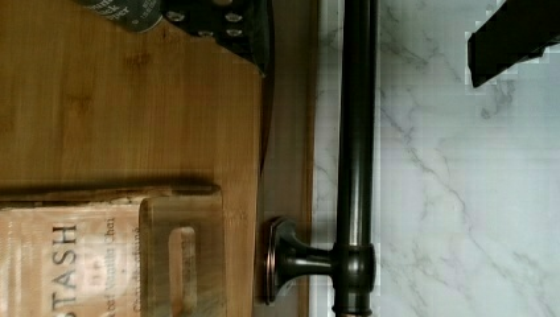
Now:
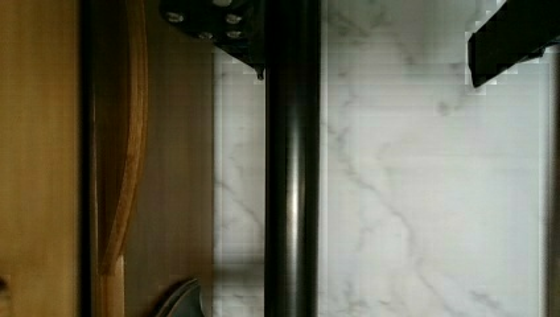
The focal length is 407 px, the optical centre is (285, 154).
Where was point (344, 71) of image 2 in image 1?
[409, 88]
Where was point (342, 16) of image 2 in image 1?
[408, 50]
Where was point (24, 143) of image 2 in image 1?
[233, 114]
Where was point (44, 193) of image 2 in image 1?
[242, 140]
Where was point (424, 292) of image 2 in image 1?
[476, 252]
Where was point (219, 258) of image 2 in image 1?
[315, 222]
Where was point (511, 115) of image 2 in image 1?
[539, 116]
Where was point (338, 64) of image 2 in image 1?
[405, 82]
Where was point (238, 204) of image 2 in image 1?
[332, 184]
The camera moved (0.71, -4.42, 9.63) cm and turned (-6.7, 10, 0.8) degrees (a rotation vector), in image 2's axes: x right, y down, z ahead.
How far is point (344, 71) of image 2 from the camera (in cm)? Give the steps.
Match in image 1: (409, 88)
Lens distortion: small
Corrected for the turn = (409, 88) rotated by (6.7, -10, -0.8) degrees = (335, 40)
Disparity in y = 40 - 71 = -31 px
Pixels from centre = 40 - 154 = -114 px
Depth = (focal length * move down - pixels from centre * move ahead) / disparity = (407 * (-4.42) - (-114) * 9.63) / (-31) = (-1798.94 - (-1097.82)) / (-31) = -701.12 / (-31) = 22.6 cm
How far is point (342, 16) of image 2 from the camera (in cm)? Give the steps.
Match in image 1: (408, 50)
Lens distortion: small
Corrected for the turn = (408, 50) rotated by (6.7, -10, -0.8) degrees = (335, 1)
Disparity in y = 1 - 16 = -15 px
Pixels from centre = 1 - 154 = -153 px
Depth = (focal length * move down - pixels from centre * move ahead) / disparity = (407 * (-4.42) - (-153) * 9.63) / (-15) = (-1798.94 - (-1473.39)) / (-15) = -325.55 / (-15) = 21.7 cm
